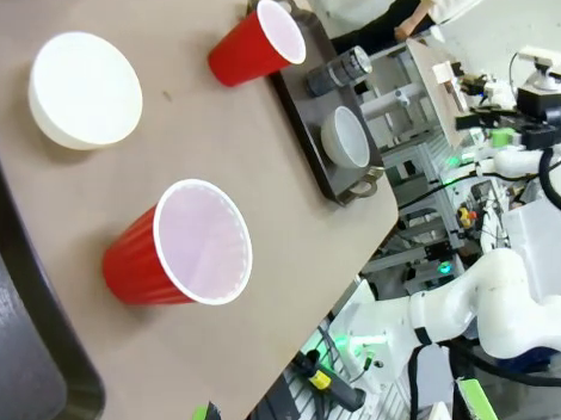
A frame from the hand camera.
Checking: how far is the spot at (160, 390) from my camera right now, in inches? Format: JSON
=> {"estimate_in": 15.1}
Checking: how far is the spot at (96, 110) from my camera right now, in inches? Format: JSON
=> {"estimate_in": 14.2}
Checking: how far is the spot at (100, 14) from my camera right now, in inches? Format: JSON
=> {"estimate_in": 17.9}
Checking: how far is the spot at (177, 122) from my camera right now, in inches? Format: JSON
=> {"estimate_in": 20.2}
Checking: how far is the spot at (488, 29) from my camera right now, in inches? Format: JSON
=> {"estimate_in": 124.8}
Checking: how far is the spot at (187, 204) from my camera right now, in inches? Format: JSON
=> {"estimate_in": 13.8}
